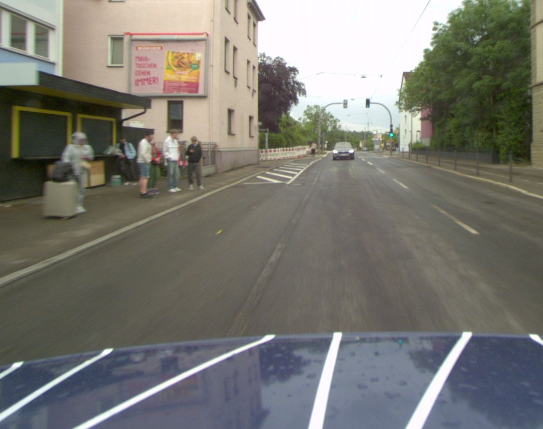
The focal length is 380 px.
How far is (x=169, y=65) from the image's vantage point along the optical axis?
18.4 metres

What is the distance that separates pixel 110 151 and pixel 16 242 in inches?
267

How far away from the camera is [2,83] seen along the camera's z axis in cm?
924

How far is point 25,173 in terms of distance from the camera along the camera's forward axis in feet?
34.7

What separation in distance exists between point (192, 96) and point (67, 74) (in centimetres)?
613

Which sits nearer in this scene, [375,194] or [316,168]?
[375,194]

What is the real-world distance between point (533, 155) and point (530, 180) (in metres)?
7.24

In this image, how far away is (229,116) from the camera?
21.1 metres

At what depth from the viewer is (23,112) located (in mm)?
10279

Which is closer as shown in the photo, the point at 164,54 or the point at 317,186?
the point at 317,186

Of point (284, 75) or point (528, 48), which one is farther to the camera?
point (284, 75)

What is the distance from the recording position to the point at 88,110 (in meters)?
12.6

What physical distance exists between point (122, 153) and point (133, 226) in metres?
6.31

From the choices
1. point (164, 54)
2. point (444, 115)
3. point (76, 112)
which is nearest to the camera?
point (76, 112)

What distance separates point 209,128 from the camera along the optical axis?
61.4 feet

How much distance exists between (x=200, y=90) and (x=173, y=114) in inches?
207

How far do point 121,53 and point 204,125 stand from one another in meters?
7.60

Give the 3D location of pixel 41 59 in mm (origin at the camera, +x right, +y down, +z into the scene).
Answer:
(-9023, -6296, 16244)

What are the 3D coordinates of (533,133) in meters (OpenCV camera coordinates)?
(15.81, -4.65, 20.35)

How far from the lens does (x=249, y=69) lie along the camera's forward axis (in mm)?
24447

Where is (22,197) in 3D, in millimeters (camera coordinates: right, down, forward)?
(-5872, -563, 10565)

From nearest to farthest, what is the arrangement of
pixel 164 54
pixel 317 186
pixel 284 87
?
pixel 317 186
pixel 164 54
pixel 284 87

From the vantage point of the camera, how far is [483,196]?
10.4 meters
